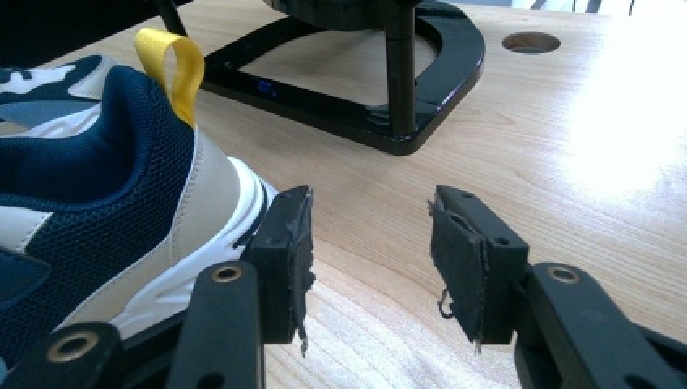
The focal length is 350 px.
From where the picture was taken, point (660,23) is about 31.7 cm away.
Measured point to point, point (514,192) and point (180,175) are 17.6 cm apart.
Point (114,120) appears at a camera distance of 14.9 cm.
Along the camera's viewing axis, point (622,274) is 16.0 cm out.
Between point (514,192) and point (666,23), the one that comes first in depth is point (514,192).
